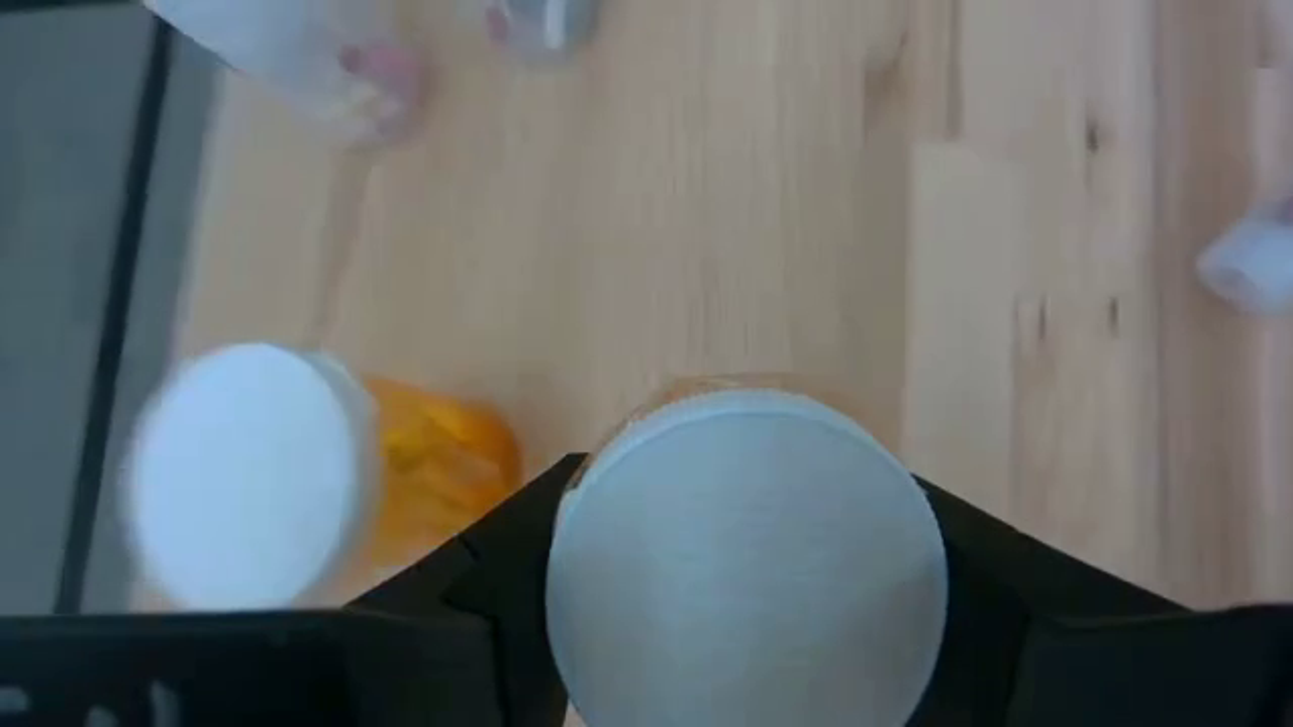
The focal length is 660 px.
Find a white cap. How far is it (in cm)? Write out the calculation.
Location: (748, 566)
Endpoints: (550, 558), (944, 558)
Apparent span = 944 - 550 = 394 px
True span ~ 4.4 cm
Distance = focal length * true span / apparent span = 660 * 4.4 / 394 = 7.4 cm
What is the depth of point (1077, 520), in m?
0.262
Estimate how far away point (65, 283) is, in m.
1.422
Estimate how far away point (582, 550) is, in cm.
7.5
